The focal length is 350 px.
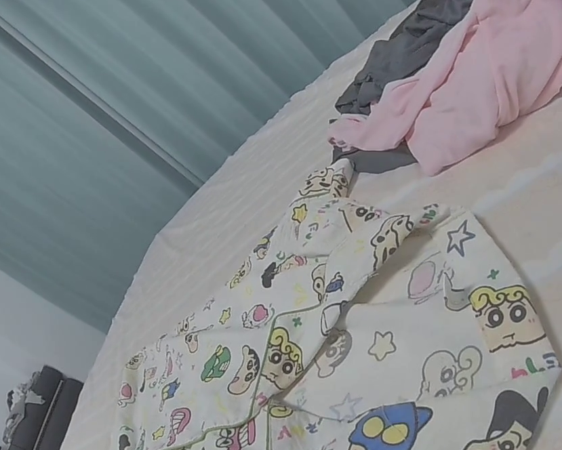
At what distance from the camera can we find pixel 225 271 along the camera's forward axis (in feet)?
1.85

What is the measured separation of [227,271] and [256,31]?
4.102 ft

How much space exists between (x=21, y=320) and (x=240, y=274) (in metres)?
2.56

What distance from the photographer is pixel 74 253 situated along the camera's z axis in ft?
7.01

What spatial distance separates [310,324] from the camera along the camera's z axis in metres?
0.26

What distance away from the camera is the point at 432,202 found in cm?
27.8

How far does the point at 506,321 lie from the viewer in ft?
0.48

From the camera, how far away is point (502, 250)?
19.2cm

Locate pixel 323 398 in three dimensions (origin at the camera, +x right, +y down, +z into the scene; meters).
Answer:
(0.028, 0.121, 0.225)

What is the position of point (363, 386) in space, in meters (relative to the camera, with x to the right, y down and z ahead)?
(0.052, 0.104, 0.206)

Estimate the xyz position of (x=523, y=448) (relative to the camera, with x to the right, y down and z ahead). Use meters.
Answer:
(0.102, 0.091, 0.104)

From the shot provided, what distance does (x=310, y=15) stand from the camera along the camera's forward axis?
4.542ft

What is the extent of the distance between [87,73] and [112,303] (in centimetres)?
149.7

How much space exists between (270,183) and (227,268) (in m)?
0.21

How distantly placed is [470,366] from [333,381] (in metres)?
0.10

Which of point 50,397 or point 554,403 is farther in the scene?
point 50,397

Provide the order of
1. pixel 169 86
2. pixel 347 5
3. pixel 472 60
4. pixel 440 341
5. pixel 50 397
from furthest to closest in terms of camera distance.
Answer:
pixel 50 397 > pixel 169 86 > pixel 347 5 > pixel 472 60 > pixel 440 341

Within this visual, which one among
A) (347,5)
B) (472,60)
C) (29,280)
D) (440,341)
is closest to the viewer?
(440,341)

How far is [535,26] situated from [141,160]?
179.7 cm

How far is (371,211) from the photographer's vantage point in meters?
0.31

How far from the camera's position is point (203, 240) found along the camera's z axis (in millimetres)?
828

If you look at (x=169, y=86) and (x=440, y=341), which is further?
(x=169, y=86)

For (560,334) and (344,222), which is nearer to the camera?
(560,334)
